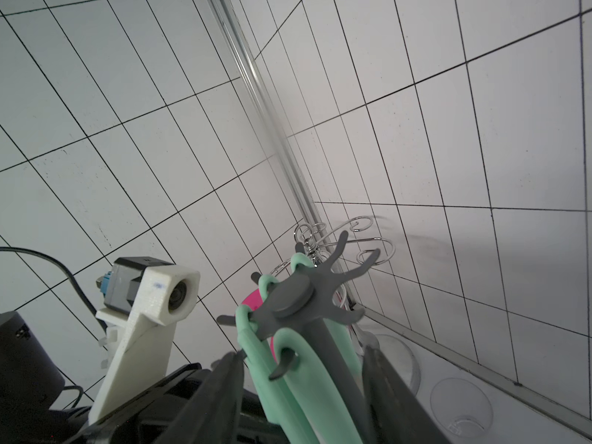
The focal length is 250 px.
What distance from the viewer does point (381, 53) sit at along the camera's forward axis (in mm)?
305

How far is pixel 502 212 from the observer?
0.291 meters

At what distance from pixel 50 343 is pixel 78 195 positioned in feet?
0.754

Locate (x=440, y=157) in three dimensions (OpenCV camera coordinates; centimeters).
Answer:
(18.6, -7.7, 31.5)

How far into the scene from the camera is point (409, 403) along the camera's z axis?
66mm

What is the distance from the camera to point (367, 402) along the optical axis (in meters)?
0.087

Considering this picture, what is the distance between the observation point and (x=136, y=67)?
44.1cm

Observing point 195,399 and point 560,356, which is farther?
point 560,356

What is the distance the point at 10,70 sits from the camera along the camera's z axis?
36.5 centimetres

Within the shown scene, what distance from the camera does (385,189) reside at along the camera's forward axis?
1.363ft

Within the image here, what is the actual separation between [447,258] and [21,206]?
658 mm

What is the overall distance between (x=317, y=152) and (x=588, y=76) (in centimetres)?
37.1

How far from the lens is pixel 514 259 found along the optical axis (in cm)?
30.8

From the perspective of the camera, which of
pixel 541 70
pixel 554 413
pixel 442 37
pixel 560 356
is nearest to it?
pixel 541 70

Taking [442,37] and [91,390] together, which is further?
[91,390]

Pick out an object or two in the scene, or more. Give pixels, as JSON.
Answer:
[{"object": "rack", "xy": [293, 296]}]

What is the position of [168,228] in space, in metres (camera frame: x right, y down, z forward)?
(-0.247, 0.011, 0.486)

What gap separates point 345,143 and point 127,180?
39.0cm
